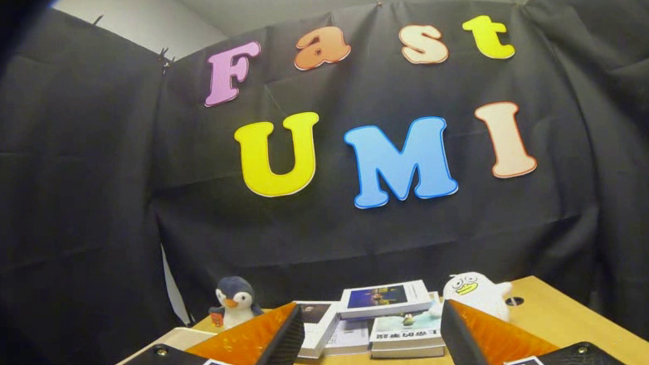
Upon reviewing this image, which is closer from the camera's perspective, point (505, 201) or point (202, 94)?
point (505, 201)

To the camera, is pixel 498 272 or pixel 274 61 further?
pixel 274 61

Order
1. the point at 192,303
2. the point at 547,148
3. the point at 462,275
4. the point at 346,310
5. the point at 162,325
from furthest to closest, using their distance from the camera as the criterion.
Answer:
the point at 192,303, the point at 162,325, the point at 547,148, the point at 346,310, the point at 462,275

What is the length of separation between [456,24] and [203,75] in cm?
118.7

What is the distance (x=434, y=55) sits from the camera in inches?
35.87

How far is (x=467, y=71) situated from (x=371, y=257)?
2.927 feet

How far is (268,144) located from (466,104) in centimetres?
76.4

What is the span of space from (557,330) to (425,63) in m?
1.087

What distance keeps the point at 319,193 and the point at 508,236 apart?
0.699 metres

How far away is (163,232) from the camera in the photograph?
1.123 m

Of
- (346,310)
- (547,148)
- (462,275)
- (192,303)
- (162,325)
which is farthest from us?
(192,303)

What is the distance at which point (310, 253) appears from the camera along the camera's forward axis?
38.26 inches

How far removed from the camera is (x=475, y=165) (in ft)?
2.741

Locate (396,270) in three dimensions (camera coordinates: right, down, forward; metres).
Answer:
(0.247, 0.356, 0.893)

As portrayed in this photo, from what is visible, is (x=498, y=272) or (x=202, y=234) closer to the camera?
(x=498, y=272)

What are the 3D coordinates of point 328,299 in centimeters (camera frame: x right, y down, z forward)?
(-0.1, 50.6, 94.5)

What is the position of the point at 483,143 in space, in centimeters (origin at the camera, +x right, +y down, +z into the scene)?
(54.8, -16.6, 83.1)

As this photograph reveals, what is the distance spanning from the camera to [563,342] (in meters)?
0.290

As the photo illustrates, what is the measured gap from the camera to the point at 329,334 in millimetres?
574

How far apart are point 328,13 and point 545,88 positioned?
1.014 m

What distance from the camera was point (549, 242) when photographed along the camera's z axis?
2.283 feet

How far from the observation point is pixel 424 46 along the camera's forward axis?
36.38 inches

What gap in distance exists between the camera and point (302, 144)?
3.289 feet
